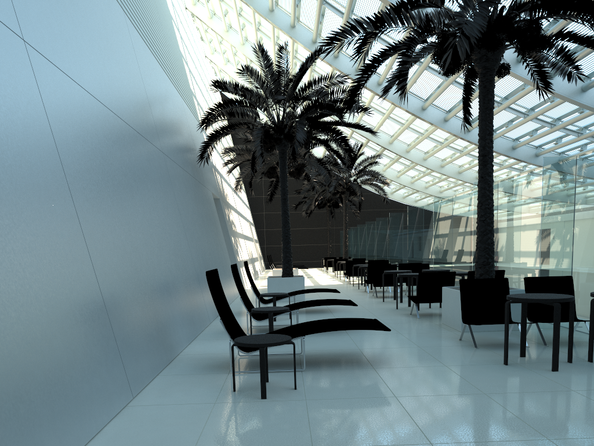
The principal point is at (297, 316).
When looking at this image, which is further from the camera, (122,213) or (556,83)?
(556,83)

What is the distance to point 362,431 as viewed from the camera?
12.4ft

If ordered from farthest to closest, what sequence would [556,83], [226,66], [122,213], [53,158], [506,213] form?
[226,66] → [556,83] → [506,213] → [122,213] → [53,158]

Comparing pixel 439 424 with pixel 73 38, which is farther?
pixel 73 38

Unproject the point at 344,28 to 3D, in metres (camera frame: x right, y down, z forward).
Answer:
(0.73, -4.44, 7.79)

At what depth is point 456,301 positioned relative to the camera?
321 inches

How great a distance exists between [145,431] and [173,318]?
130 inches

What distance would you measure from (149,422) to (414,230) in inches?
534

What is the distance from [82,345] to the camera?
3.99m

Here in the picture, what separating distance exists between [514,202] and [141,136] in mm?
6918

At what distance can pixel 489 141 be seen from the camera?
8.11m

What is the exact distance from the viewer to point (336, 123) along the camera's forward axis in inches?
534

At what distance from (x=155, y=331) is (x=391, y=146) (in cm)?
2207

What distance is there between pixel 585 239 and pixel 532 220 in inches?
66.0

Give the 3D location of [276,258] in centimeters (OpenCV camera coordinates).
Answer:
(-156, -448, 3843)

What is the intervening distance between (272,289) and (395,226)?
746 centimetres

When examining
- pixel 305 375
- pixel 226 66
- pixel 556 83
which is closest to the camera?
pixel 305 375

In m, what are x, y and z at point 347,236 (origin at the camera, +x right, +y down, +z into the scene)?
(2.68, -4.30, 27.01)

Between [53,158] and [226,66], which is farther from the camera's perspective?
[226,66]

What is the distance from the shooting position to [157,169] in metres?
8.47

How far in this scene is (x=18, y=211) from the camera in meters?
3.53

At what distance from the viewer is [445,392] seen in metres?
4.70

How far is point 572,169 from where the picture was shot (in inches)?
302
